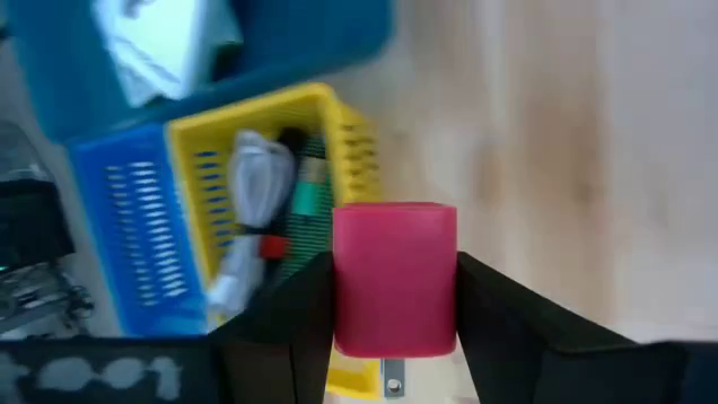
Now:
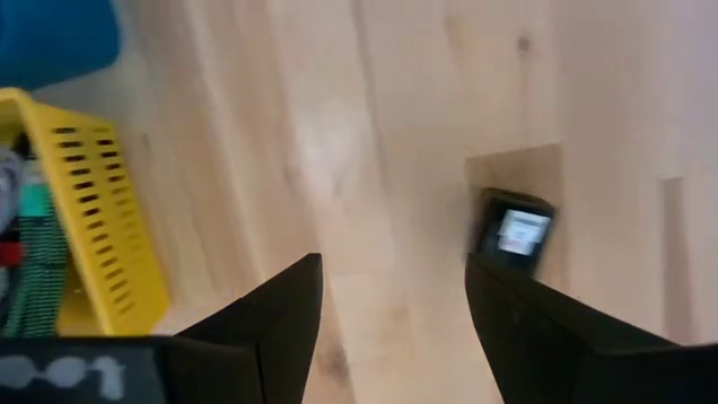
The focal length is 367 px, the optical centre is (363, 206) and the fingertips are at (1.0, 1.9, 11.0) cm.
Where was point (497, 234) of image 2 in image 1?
out of view
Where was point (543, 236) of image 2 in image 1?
out of view
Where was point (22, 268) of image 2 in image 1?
[281, 264]
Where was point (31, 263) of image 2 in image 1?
[291, 261]
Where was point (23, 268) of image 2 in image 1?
[282, 264]
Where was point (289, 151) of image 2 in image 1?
[593, 164]
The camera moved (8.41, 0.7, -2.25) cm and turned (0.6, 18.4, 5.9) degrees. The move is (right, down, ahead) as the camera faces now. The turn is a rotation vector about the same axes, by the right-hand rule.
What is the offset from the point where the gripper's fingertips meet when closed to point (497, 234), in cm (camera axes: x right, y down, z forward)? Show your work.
Same point in image 1: out of view, so can't triangulate
Estimated depth ≈ 16.6 cm
Right of the camera = (x - centre x) * depth / focal length = (497 - 363) * 16.6 / 367 = 6.1 cm
Down from the camera = (y - centre y) * depth / focal length = (234 - 206) * 16.6 / 367 = 1.3 cm
Offset = (right, down, depth) - fingertips = (6.1, 1.3, 16.6) - (1.0, 1.9, 11.0) = (5.1, -0.6, 5.6) cm
Between the fingers? no
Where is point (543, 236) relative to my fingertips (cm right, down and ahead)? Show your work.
Same point in image 1: out of view, so can't triangulate
Estimated depth ≈ 16.3 cm
Right of the camera = (x - centre x) * depth / focal length = (543 - 363) * 16.3 / 367 = 8.0 cm
Down from the camera = (y - centre y) * depth / focal length = (236 - 206) * 16.3 / 367 = 1.3 cm
Offset = (right, down, depth) - fingertips = (8.0, 1.3, 16.3) - (1.0, 1.9, 11.0) = (7.0, -0.6, 5.3) cm
Between the fingers? no
